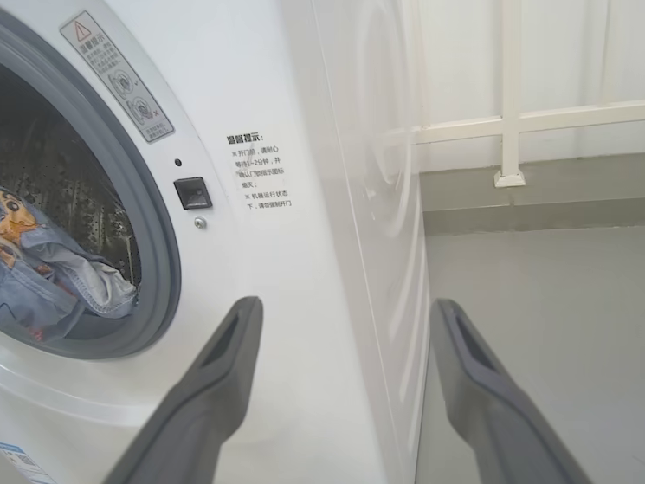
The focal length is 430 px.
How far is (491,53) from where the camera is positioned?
0.885 metres

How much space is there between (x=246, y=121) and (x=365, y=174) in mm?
122

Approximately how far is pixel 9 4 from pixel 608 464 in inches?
28.29

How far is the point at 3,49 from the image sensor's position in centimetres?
26.2

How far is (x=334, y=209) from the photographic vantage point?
10.11 inches

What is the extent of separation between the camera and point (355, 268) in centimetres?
29.4

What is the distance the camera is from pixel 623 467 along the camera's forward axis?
1.600 feet

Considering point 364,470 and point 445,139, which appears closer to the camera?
point 364,470

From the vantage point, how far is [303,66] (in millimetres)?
216

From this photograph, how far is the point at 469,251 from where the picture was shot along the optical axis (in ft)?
3.065

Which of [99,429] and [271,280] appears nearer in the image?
[271,280]

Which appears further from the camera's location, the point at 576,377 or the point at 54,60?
the point at 576,377

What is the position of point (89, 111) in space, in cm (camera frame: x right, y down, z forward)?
(-15.0, -8.4, 27.3)

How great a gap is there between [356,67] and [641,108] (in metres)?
0.852

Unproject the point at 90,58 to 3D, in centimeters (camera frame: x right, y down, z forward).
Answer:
(-13.9, -11.0, 25.4)

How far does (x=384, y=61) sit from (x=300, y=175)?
23.0 centimetres

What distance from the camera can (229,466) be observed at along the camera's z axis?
17.10 inches

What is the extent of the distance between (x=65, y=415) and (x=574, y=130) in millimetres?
1125

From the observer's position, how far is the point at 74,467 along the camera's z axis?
555 millimetres

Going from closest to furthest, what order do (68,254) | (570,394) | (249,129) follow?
(249,129), (68,254), (570,394)

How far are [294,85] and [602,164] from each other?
1047 mm

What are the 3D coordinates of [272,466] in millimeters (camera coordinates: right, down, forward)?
(-49, 219, 412)

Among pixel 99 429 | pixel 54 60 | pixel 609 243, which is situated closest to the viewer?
pixel 54 60
